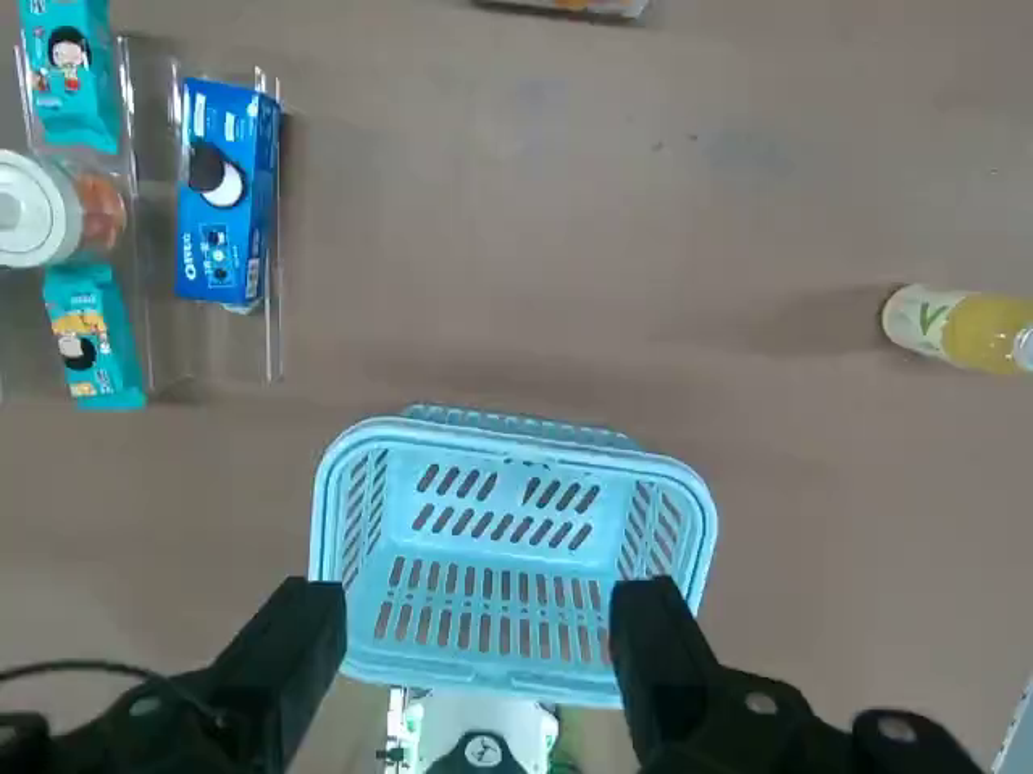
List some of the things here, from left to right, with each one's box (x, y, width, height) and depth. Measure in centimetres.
clear plastic tray: [0, 35, 284, 365]; 62.7 cm
clear jar with white lid: [0, 150, 128, 118]; 43.1 cm
teal snack package: [19, 0, 102, 155]; 44.6 cm
teal snack package: [44, 264, 103, 146]; 49.8 cm
blue Oreo box: [174, 79, 107, 231]; 51.3 cm
yellow juice bottle: [881, 285, 152, 89]; 50.0 cm

